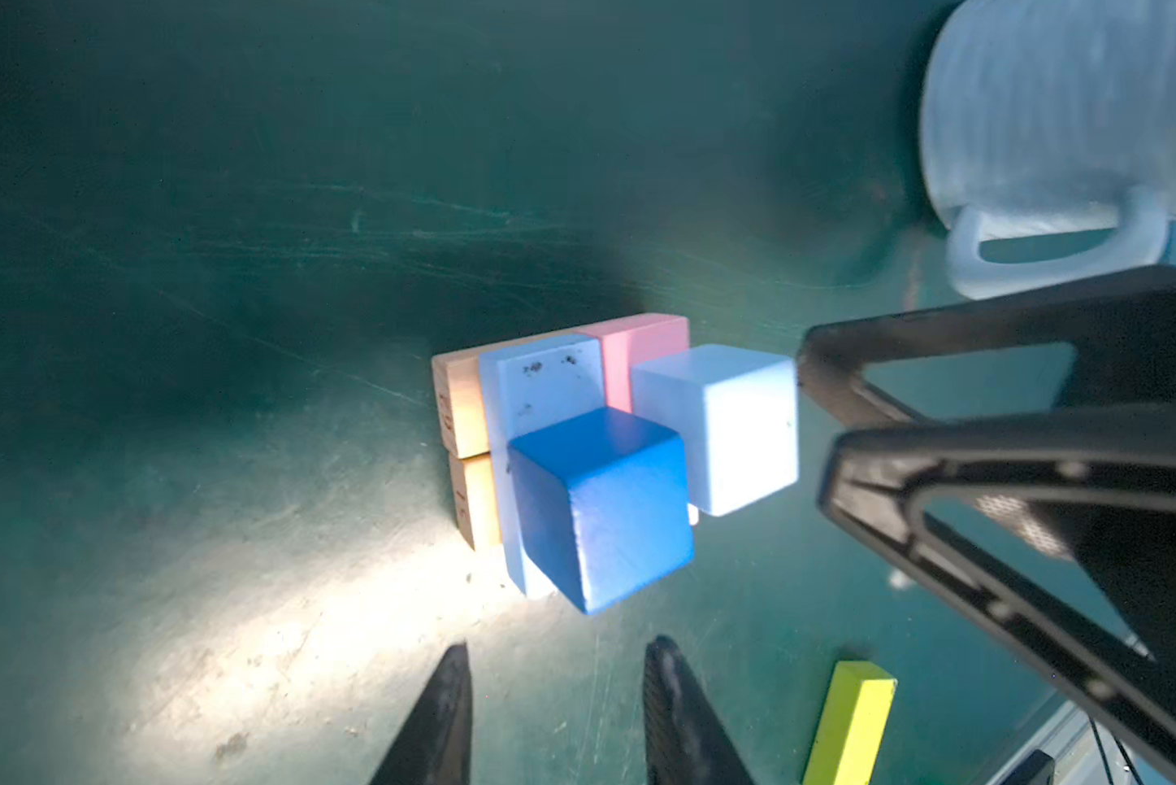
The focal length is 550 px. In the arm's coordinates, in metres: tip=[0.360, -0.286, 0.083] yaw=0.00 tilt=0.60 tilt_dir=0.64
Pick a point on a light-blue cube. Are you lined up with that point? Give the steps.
Light-blue cube: at (719, 423)
Where the gripper would land if lowered vertically: (431, 517)
Offset right in the image ~ 0.050 m
Offset up in the image ~ 0.032 m
Image right, in the arm's axes = (cos(yaw), sin(yaw)) = (cos(0.00), sin(0.00)) = (1.000, 0.000)
Image up, in the arm's axes = (-sin(yaw), cos(yaw)) = (0.000, 1.000)
Move = offset right * image right + offset up * image up = 0.050 * (1.000, 0.000) + 0.032 * (0.000, 1.000) = (0.050, 0.032) m
New position = tip + move = (0.360, -0.286) + (0.050, 0.032) = (0.410, -0.254) m
Distance to move = sqrt(0.050**2 + 0.032**2) = 0.059 m
Lined up (within 0.02 m)? 0.059 >= 0.02, so no
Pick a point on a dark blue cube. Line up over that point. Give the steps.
Dark blue cube: at (601, 508)
Where the gripper would land if lowered vertically: (431, 517)
Offset right in the image ~ 0.020 m
Offset up in the image ~ 0.019 m
Image right, in the arm's axes = (cos(yaw), sin(yaw)) = (cos(0.00), sin(0.00)) = (1.000, 0.000)
Image up, in the arm's axes = (-sin(yaw), cos(yaw)) = (0.000, 1.000)
Move = offset right * image right + offset up * image up = 0.020 * (1.000, 0.000) + 0.019 * (0.000, 1.000) = (0.020, 0.019) m
New position = tip + move = (0.360, -0.286) + (0.020, 0.019) = (0.380, -0.267) m
Distance to move = sqrt(0.020**2 + 0.019**2) = 0.028 m
Lined up to begin with (within 0.02 m)? 0.028 >= 0.02, so no
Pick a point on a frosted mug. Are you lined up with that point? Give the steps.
Frosted mug: at (1105, 86)
Where the gripper would land if lowered vertically: (431, 517)
Offset right in the image ~ 0.212 m
Offset up in the image ~ 0.122 m
Image right, in the arm's axes = (cos(yaw), sin(yaw)) = (cos(0.00), sin(0.00)) = (1.000, 0.000)
Image up, in the arm's axes = (-sin(yaw), cos(yaw)) = (0.000, 1.000)
Move = offset right * image right + offset up * image up = 0.212 * (1.000, 0.000) + 0.122 * (0.000, 1.000) = (0.212, 0.122) m
New position = tip + move = (0.360, -0.286) + (0.212, 0.122) = (0.572, -0.164) m
Distance to move = sqrt(0.212**2 + 0.122**2) = 0.245 m
Lined up (within 0.02 m)? 0.245 >= 0.02, so no
